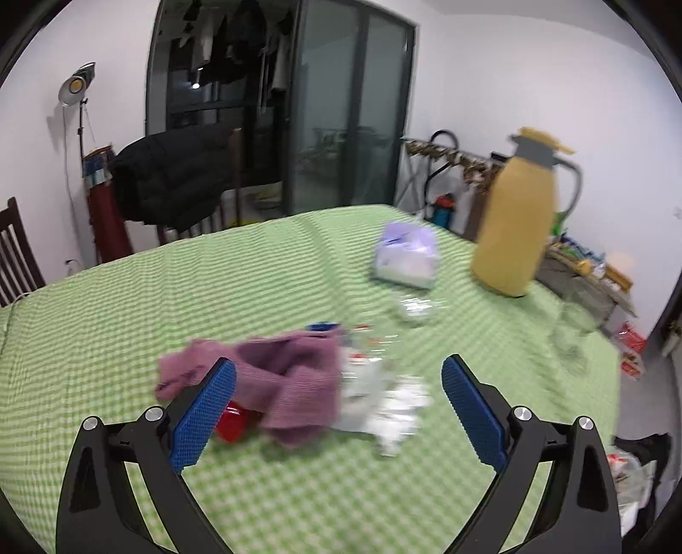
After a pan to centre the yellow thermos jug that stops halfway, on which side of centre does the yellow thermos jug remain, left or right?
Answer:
Right.
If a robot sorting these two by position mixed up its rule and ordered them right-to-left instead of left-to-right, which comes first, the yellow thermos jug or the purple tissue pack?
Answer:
The yellow thermos jug.
